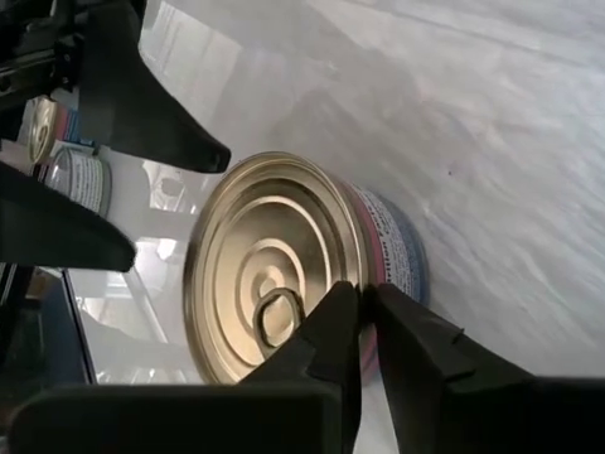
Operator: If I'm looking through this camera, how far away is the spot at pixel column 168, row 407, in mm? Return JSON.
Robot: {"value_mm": 35}
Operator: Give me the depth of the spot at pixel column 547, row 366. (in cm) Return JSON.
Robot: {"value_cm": 10.0}
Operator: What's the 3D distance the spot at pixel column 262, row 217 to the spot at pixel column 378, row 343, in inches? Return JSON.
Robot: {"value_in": 2.0}
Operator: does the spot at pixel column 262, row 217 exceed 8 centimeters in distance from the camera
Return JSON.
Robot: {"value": true}
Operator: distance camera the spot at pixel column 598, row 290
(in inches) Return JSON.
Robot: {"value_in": 3.7}
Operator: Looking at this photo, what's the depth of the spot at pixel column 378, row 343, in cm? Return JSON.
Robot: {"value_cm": 9.9}
